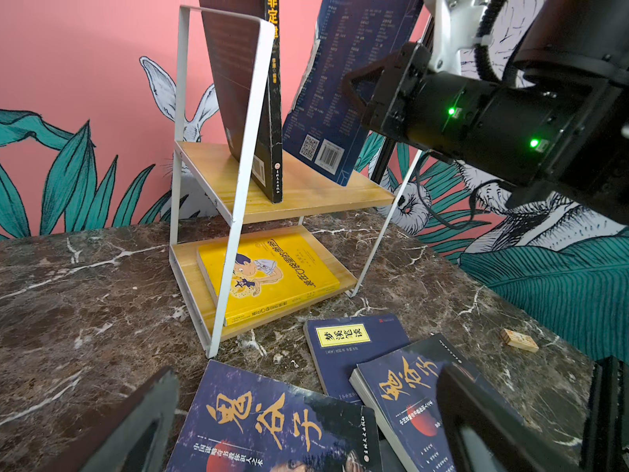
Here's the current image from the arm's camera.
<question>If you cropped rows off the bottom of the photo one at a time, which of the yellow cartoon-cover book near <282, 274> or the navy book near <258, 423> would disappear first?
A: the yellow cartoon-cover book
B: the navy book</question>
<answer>B</answer>
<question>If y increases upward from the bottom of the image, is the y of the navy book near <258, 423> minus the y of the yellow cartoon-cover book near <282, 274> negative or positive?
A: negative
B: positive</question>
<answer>A</answer>
